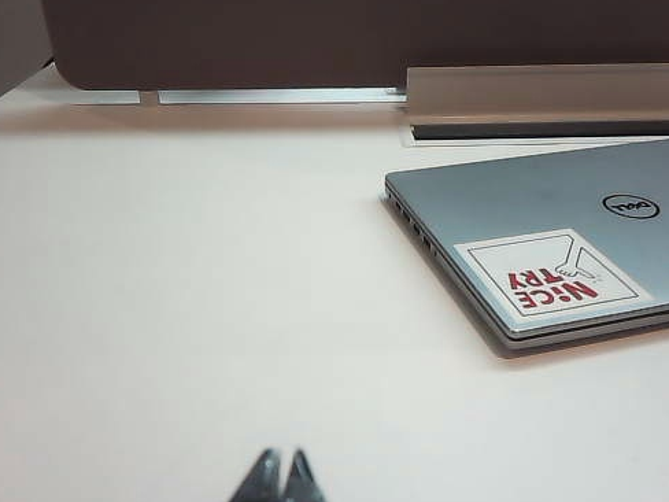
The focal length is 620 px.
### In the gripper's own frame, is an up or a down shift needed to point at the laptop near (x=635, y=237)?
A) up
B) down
B) down

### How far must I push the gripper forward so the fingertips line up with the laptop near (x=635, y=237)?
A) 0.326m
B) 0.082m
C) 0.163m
A) 0.326m

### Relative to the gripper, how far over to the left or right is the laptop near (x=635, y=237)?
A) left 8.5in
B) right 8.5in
B) right 8.5in

